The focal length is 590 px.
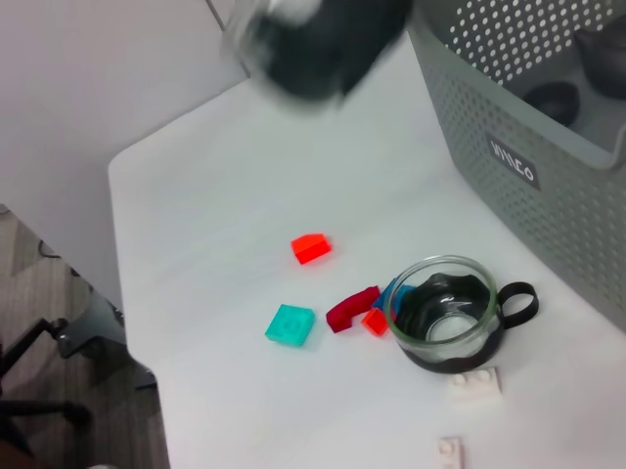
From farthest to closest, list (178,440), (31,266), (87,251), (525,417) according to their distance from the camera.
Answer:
(31,266)
(87,251)
(178,440)
(525,417)

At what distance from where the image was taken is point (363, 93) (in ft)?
2.294

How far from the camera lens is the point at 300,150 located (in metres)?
0.673

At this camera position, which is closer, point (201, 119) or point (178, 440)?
point (178, 440)

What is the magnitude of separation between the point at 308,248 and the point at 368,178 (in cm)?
10.6

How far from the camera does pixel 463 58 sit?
20.53 inches

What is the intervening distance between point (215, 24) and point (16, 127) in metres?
0.299

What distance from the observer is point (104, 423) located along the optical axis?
1.590 meters

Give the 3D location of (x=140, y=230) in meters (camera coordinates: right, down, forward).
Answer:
(-0.211, -0.009, 0.702)

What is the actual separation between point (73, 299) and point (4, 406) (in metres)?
0.550

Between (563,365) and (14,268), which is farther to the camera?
(14,268)

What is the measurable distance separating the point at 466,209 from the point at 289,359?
19.6 centimetres

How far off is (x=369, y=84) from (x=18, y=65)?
441mm

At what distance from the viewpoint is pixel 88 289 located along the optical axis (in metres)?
2.026

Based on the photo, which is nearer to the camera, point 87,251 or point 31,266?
point 87,251

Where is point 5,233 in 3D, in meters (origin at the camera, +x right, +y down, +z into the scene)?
(-1.346, -0.018, 2.567)

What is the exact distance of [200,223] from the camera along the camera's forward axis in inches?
26.02

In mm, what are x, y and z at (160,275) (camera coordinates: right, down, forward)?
(-167, 40, 627)

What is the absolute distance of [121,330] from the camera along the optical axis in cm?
164.2

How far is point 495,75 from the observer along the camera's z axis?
543 millimetres

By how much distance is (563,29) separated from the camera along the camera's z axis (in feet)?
1.763

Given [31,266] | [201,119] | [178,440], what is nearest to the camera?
[178,440]

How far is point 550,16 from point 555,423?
1.160 ft
